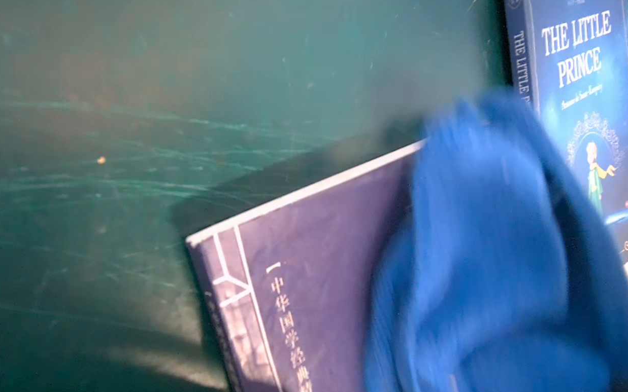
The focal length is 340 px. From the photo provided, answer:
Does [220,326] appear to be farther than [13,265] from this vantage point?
Yes

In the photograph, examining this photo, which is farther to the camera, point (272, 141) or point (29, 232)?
point (272, 141)

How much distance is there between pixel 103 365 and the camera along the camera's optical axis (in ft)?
0.22

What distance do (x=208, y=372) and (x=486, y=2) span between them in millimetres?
189

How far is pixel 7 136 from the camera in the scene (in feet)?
0.19

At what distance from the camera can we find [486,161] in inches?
4.90

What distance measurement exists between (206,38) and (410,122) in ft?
0.28

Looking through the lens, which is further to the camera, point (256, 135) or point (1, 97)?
point (256, 135)

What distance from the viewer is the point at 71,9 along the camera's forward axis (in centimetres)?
6.4

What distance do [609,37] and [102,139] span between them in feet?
1.00

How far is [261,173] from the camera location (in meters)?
0.09

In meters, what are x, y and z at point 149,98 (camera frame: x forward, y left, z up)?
(0.074, 0.038, 0.021)

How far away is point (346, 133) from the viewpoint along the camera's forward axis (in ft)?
0.38

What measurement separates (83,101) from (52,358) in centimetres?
5.0

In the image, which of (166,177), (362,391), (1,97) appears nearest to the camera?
(1,97)

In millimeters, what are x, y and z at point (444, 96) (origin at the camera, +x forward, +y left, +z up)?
(154, -54, 39)

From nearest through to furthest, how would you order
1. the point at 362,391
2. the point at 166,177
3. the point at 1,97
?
the point at 1,97, the point at 166,177, the point at 362,391

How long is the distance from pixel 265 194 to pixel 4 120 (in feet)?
0.19

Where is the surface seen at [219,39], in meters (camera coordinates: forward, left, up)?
(0.085, 0.024, 0.037)

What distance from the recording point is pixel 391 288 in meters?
0.11

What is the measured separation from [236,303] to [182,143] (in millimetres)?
39

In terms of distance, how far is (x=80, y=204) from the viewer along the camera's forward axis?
0.07 metres

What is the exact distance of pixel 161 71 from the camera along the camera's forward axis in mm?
76
